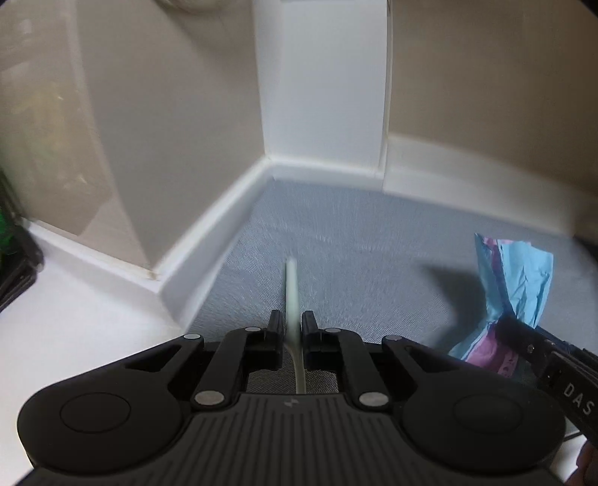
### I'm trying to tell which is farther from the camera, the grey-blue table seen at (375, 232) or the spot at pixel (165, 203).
The grey-blue table seen at (375, 232)

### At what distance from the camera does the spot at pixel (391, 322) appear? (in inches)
Approximately 8.7 inches

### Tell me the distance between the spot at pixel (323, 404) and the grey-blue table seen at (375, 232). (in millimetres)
Approximately 256 millimetres

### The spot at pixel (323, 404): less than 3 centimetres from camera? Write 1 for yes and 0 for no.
0

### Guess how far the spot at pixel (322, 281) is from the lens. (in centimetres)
Approximately 25.4 centimetres

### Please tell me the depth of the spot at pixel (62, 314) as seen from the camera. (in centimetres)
Approximately 23.7 centimetres

